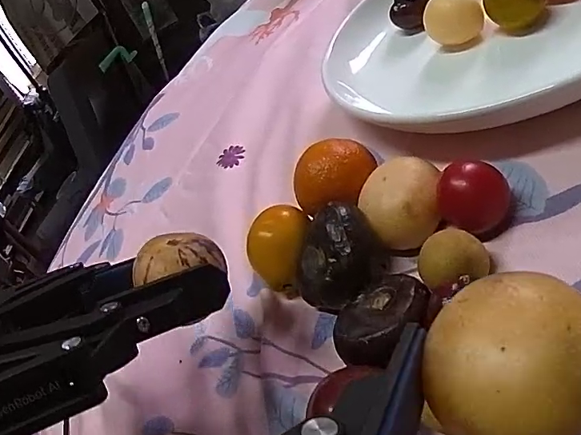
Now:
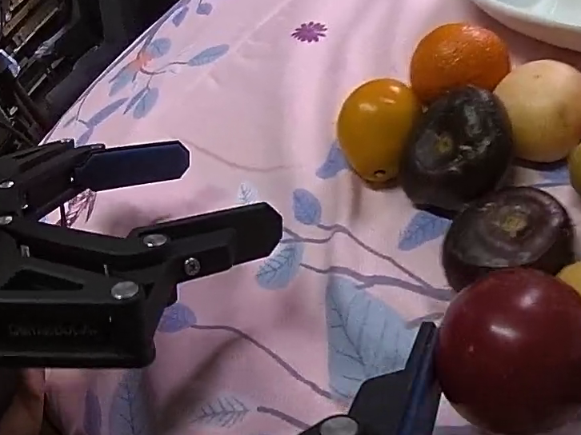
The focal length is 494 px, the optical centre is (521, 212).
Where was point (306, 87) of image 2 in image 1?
[232, 211]
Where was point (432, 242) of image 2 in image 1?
[330, 336]
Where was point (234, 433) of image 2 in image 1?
out of view
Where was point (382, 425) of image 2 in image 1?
on the gripper
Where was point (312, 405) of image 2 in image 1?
out of view
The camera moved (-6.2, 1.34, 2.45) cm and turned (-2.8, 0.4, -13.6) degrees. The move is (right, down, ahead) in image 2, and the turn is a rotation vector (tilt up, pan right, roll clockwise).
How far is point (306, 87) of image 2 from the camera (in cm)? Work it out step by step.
Same point in image 1: (232, 211)
Lens distortion: too large to triangulate
Depth by eye: about 25.8 cm
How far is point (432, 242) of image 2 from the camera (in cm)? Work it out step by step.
Same point in image 1: (330, 336)
Lens distortion: too large to triangulate
Depth by eye: about 17.8 cm
